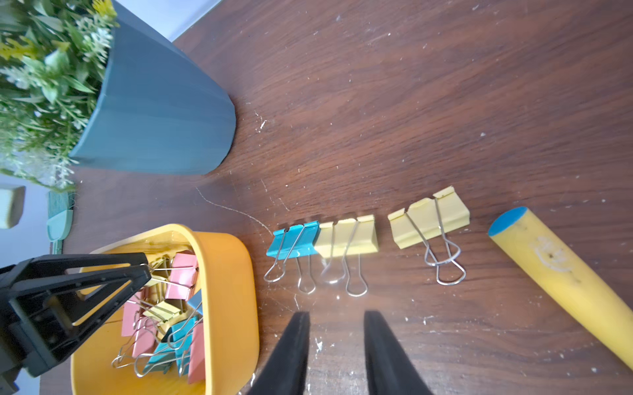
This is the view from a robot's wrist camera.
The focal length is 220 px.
[request] Nearer to camera: the surface at x=341, y=204, or the surface at x=441, y=203?
[reply] surface at x=441, y=203
[request] From the camera, how far is the surface at x=200, y=118? Give it in m.
[reply] 0.22
[request] Quick check: how far is the surface at x=414, y=110 from the surface at x=416, y=31? Give it in m.
[reply] 0.07
[request] Need the closer of the surface at x=373, y=80 and the surface at x=573, y=203 to the camera.
[reply] surface at x=573, y=203
[request] How far is the surface at x=416, y=31 from where the picture was taken? Give it in m.
[reply] 0.19
[request] Let me know the depth of the surface at x=414, y=110. Give it in m.
[reply] 0.18
[request] Any idea how far the surface at x=200, y=118 is from the surface at x=441, y=203? Give it in m.
[reply] 0.23
